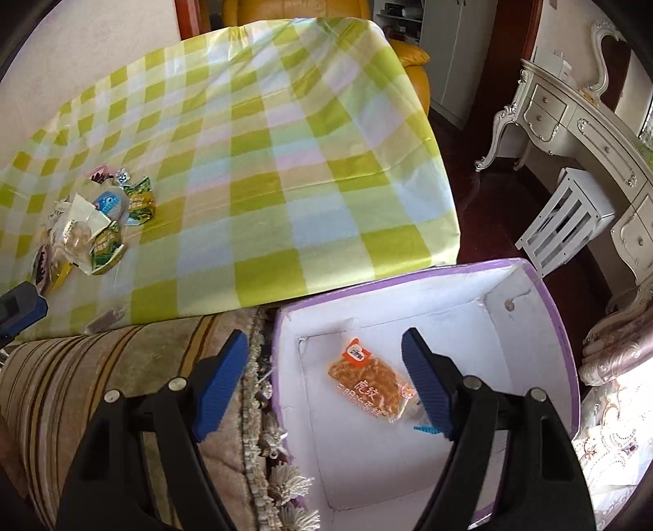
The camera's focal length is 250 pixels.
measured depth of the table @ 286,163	11 in
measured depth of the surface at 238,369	4 in
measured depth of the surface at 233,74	15 in
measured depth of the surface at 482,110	42 in
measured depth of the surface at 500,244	38 in
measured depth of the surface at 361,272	8 in
